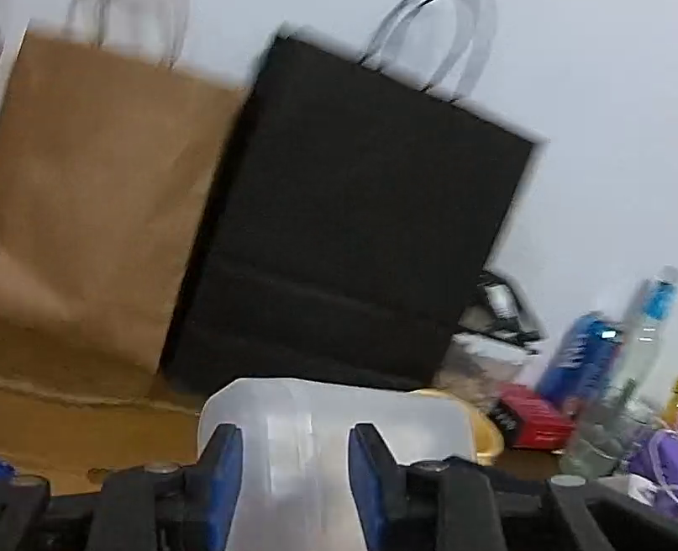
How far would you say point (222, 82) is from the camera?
1.711 feet

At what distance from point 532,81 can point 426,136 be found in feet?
0.679

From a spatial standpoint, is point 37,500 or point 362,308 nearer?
point 37,500

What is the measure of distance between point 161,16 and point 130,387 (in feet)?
1.114

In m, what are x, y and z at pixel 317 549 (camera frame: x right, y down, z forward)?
(-0.005, 0.068, 0.145)

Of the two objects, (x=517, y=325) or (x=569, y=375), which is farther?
(x=569, y=375)

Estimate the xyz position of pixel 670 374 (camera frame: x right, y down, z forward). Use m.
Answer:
(0.532, 0.155, 0.894)

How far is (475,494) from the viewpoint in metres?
0.094

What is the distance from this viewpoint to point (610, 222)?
2.453 feet

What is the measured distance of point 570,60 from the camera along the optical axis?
64.9cm

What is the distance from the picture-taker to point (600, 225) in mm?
745

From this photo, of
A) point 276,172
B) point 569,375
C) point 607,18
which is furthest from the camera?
point 569,375

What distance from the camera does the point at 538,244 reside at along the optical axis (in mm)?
734

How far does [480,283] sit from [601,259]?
0.271 meters

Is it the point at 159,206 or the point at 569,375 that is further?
the point at 569,375

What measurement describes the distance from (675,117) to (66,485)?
2.573 ft

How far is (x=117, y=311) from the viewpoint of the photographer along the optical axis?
53.9 cm

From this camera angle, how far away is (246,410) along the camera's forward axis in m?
0.153

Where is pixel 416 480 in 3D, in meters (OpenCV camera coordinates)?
(0.014, 0.037, 0.110)

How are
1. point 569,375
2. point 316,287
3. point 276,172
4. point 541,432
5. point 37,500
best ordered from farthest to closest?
point 569,375, point 541,432, point 316,287, point 276,172, point 37,500

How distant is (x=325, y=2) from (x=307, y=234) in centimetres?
22.9

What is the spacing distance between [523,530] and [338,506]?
6.1 centimetres

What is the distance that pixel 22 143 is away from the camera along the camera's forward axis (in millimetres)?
501
